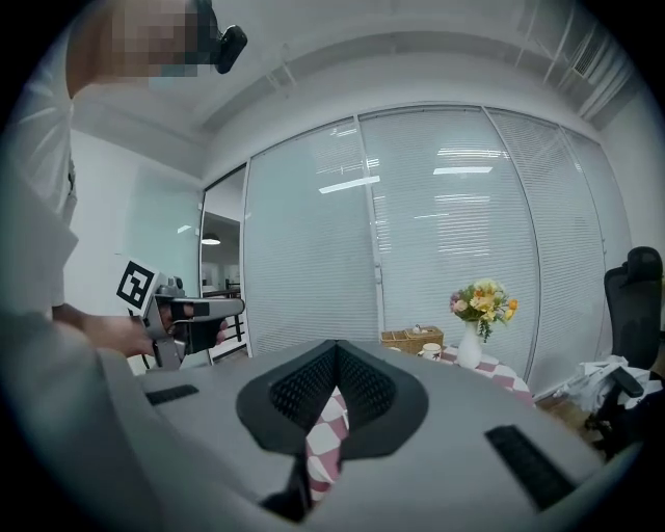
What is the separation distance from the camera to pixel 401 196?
2.797 feet

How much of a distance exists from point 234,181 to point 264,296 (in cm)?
142.1

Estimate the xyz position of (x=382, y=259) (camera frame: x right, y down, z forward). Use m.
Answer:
(0.274, -0.029, 0.876)

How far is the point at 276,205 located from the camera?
113.6 centimetres

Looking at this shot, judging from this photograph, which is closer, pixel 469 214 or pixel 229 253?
pixel 469 214

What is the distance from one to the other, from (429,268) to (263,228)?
46.99 inches

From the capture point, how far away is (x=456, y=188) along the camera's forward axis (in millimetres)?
743

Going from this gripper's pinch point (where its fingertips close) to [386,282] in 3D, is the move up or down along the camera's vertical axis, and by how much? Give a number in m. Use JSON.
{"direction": "down", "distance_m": 0.048}

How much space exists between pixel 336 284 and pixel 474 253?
83.3cm

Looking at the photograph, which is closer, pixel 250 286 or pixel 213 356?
pixel 250 286

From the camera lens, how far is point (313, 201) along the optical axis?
1.038m

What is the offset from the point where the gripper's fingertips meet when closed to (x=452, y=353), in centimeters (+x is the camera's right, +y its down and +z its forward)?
(55.5, 36.5, 46.7)

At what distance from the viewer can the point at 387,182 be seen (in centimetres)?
88.4

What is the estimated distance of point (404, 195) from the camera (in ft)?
2.777

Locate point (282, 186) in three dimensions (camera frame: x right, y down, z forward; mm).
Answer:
(-416, -615, 1131)

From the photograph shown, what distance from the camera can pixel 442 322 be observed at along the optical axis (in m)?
0.749

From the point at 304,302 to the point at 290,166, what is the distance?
1.060m

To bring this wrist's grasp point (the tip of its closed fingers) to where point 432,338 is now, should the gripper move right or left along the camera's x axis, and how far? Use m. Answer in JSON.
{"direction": "right", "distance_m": 0.465}

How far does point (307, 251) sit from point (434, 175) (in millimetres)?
952

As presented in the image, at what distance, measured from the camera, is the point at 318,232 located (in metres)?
1.016

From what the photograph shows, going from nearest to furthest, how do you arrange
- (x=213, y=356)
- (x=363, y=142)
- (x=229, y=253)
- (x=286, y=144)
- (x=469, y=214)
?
(x=469, y=214), (x=363, y=142), (x=286, y=144), (x=213, y=356), (x=229, y=253)

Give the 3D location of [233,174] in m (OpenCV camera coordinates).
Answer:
(-1.114, -0.991, 1.406)

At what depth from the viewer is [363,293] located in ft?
2.997

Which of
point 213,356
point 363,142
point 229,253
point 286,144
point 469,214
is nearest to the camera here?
point 469,214

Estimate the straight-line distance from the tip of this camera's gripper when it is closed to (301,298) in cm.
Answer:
97.0

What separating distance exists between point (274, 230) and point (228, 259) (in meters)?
1.690

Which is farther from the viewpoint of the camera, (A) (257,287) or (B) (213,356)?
(B) (213,356)
